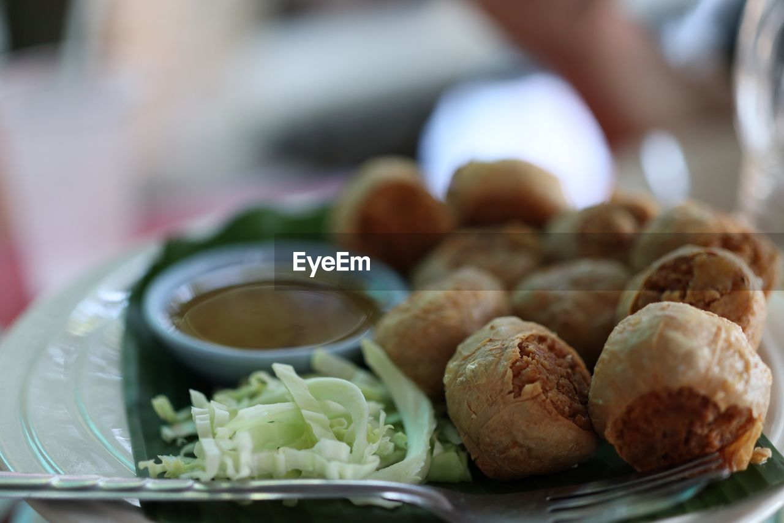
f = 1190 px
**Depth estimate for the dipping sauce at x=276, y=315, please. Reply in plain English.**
Roughly 358 mm from the viewpoint.

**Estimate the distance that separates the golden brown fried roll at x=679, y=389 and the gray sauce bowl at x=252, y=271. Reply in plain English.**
Roughly 176 mm.

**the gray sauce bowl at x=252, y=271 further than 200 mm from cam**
yes

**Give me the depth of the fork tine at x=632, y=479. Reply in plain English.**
It's about 258 mm away.

